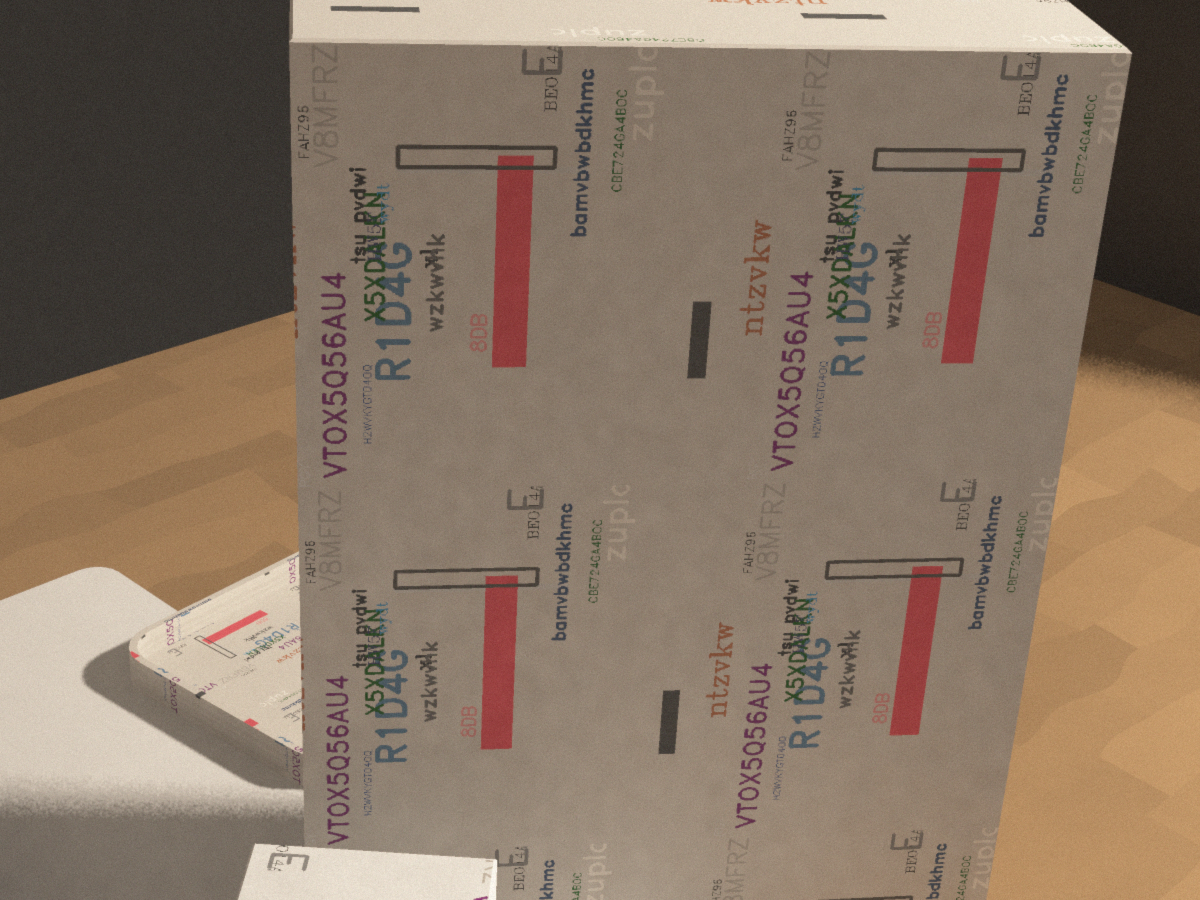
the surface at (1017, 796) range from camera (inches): 26.9
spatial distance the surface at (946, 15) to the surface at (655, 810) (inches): 9.2
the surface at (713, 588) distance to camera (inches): 21.6
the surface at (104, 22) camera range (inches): 150.4
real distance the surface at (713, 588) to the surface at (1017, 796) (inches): 7.5
